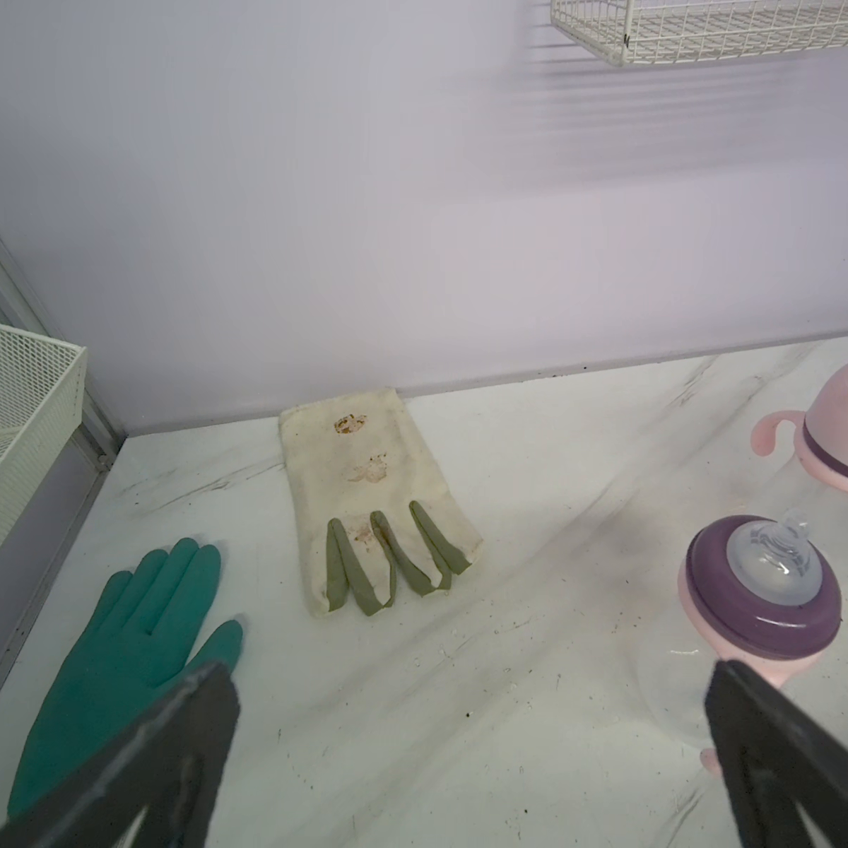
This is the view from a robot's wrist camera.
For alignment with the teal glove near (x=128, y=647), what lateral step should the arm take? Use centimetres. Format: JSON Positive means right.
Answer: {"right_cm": -24.7}
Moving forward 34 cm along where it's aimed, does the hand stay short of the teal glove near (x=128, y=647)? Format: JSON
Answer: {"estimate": false}
